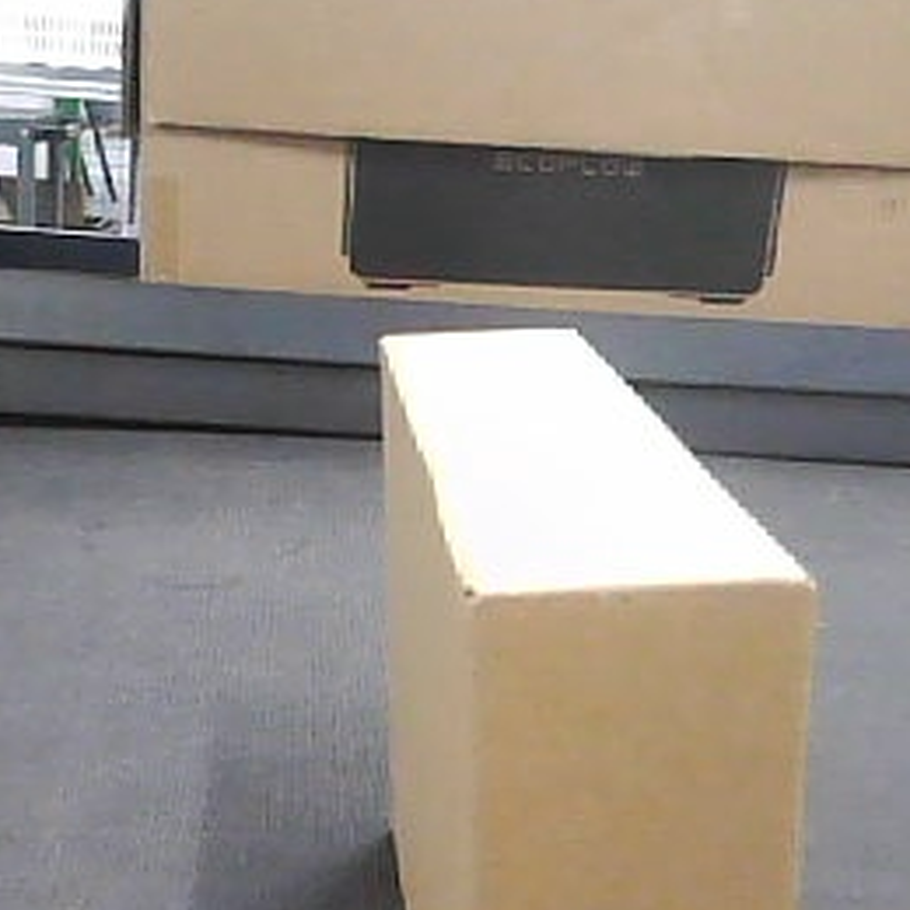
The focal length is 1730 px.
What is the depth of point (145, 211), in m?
0.928
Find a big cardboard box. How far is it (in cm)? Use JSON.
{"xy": [572, 26], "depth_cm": 89.2}
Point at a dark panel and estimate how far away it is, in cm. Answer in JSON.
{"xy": [561, 222], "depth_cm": 93.3}
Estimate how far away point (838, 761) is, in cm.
58.1
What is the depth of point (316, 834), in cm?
50.8
